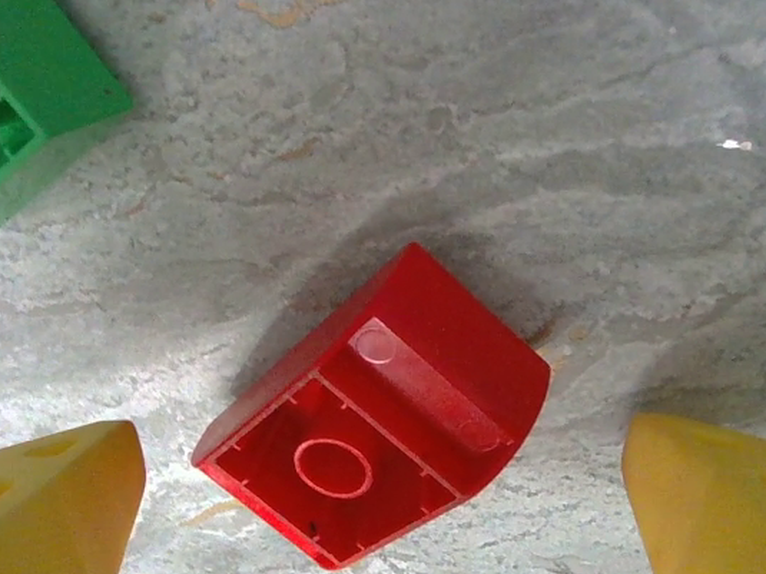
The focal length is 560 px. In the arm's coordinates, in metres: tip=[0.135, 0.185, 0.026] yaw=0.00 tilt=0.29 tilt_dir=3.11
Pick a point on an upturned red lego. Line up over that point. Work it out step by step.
Upturned red lego: at (374, 414)
Going straight down, the gripper lands at: (384, 447)
Error right in the picture: about 0.000 m
Error up in the picture: about 0.014 m
Picture right, in the arm's axes = (cos(yaw), sin(yaw)) = (cos(0.00), sin(0.00)) = (1.000, 0.000)
Picture up, in the arm's axes = (-sin(yaw), cos(yaw)) = (0.000, 1.000)
Move = error right * picture right + error up * picture up = 0.000 * (1.000, 0.000) + 0.014 * (0.000, 1.000) = (0.000, 0.014) m
Target = tip + move = (0.135, 0.185) + (0.000, 0.014) = (0.135, 0.199) m
Distance to move = sqrt(0.000^2 + 0.014^2) = 0.014 m
Lined up before the move (within 0.02 m)? 0.014 < 0.02, so yes
